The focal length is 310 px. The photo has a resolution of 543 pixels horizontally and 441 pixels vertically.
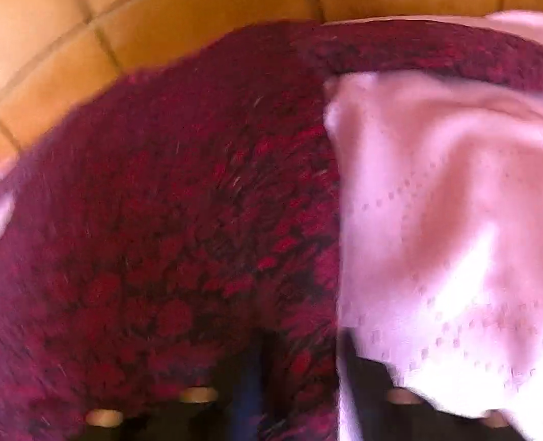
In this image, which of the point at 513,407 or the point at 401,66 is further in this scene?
the point at 401,66

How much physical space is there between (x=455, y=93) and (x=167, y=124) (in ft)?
0.812

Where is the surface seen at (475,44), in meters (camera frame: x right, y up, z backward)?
(0.189, 0.181, -0.223)

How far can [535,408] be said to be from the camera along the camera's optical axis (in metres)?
0.091

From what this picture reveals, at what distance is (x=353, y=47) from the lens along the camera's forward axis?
0.266 metres

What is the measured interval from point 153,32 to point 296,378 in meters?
0.570

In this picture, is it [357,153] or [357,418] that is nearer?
[357,418]

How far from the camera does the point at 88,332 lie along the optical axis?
0.137m

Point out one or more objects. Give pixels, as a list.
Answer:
- pink cloth [501, 236]

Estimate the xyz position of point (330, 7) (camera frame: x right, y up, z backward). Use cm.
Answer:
(8.8, 36.1, -43.3)

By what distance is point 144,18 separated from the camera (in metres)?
0.429

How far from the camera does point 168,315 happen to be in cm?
13.6

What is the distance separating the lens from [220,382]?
0.082 m

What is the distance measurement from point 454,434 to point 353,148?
0.186 m

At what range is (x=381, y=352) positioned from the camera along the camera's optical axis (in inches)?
5.29

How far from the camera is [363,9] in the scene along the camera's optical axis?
0.431 metres

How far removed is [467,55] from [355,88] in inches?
4.73

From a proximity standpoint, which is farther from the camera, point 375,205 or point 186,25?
point 186,25
